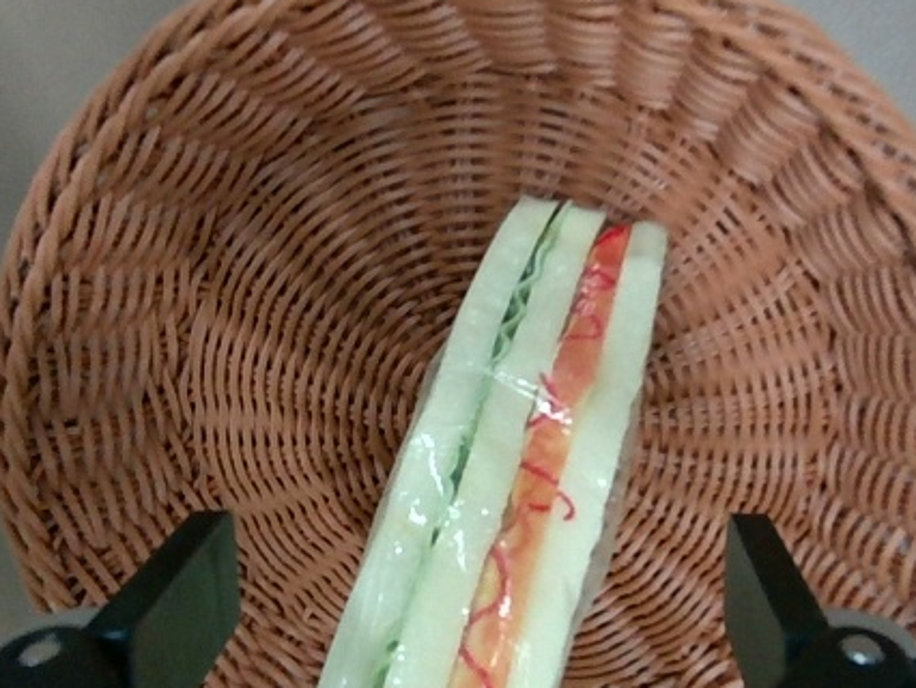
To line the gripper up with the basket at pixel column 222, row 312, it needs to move 9.6 cm to the left.
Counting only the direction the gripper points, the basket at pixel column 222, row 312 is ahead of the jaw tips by 11.7 cm.
